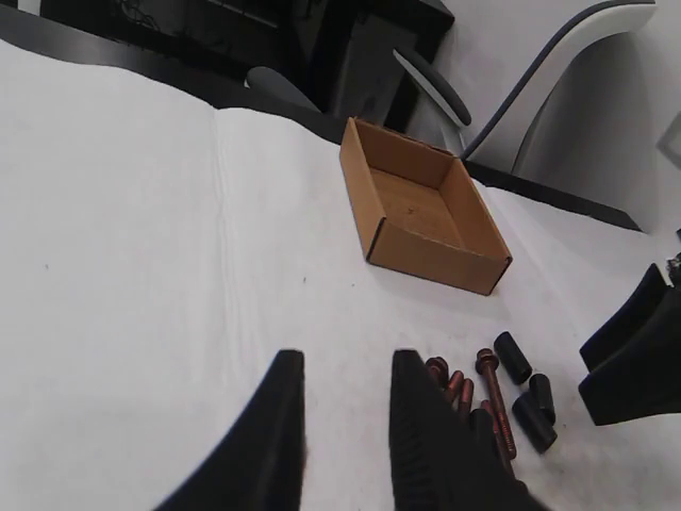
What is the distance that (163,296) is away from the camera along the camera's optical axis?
299 mm

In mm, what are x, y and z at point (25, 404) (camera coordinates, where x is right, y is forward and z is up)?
(-133, 224, -72)

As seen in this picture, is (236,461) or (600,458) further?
(600,458)

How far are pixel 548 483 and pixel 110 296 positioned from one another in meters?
0.269

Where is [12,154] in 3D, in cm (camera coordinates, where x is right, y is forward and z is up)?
(-20.8, 33.6, 4.9)

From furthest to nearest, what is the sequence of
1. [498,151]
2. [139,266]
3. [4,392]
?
1. [498,151]
2. [139,266]
3. [4,392]

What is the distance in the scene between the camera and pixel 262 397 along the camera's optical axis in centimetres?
9.4

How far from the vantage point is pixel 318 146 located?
0.510 meters

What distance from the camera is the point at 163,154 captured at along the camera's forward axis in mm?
397

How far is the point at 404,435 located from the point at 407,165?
0.451 metres

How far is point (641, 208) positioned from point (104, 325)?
714 millimetres

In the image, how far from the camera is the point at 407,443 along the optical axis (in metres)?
0.099

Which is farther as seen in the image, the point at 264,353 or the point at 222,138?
the point at 222,138

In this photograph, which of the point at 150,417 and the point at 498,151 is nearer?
the point at 150,417

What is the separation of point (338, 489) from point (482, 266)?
21.6cm

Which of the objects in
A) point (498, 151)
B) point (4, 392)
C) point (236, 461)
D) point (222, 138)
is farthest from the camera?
point (498, 151)

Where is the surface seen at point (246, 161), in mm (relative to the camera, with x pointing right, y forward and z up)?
(-77, 430, 59)

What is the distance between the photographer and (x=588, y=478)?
1.061 ft

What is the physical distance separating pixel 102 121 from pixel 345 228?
0.201 metres

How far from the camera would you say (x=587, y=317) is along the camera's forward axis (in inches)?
18.91

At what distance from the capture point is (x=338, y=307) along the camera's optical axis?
0.347 meters

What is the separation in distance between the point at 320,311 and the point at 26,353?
0.162 metres

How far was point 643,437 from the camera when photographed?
1.244 feet
